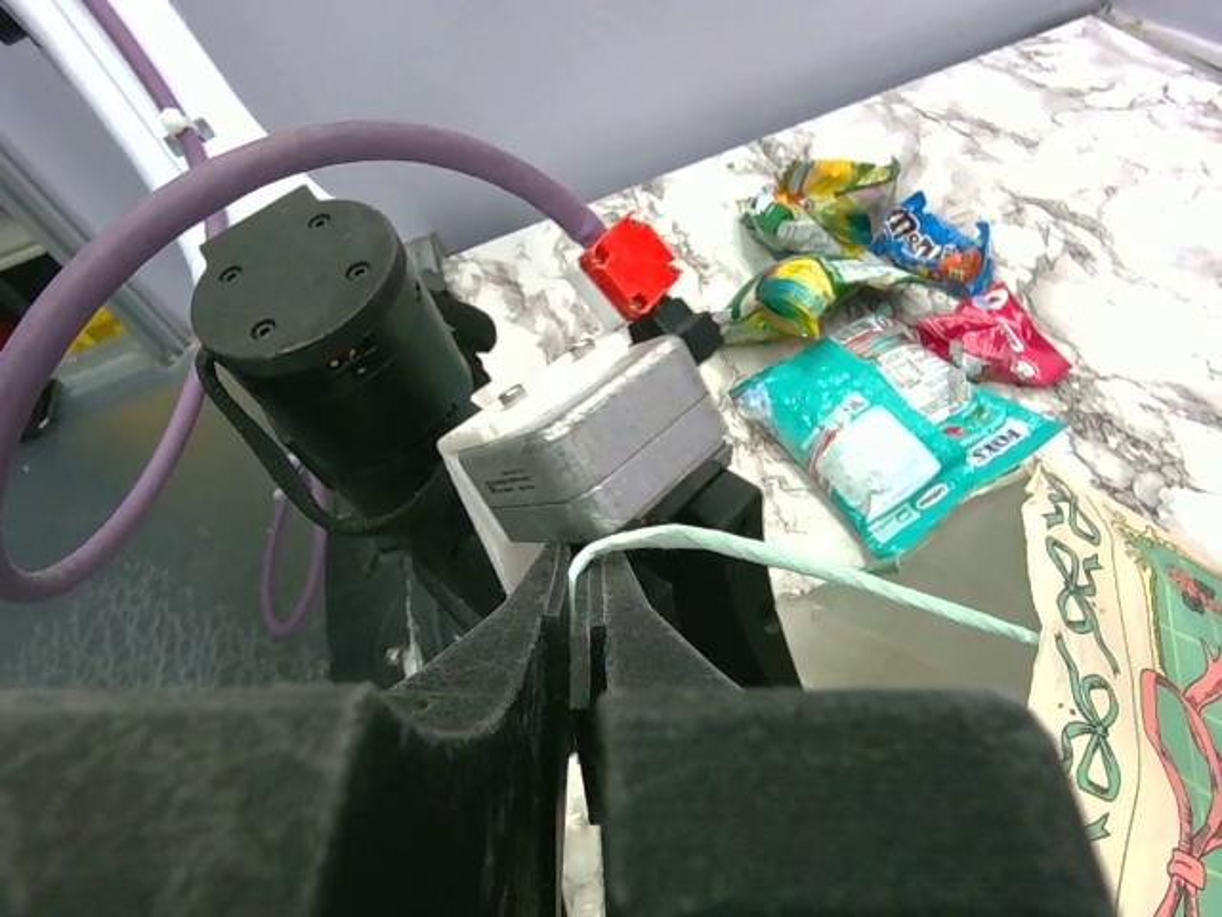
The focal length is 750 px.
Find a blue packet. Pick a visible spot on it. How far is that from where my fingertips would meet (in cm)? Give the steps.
Where the fingertips would meet: pixel (579, 554), depth ≈ 14.9 cm
Blue packet: pixel (884, 421), depth ≈ 46.3 cm
Forward = object depth - fingertip depth = 46.3 - 14.9 = 31.4 cm
Right of the fingertips ≈ 17.4 cm
Down from the fingertips ≈ -4.3 cm
Straight-line distance = √(forward² + right² + down²) = √(31.4² + 17.4² + (-4.3)²) = 36.2 cm
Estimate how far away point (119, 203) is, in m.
0.677
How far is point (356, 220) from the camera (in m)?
0.196
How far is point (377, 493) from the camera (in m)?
0.223
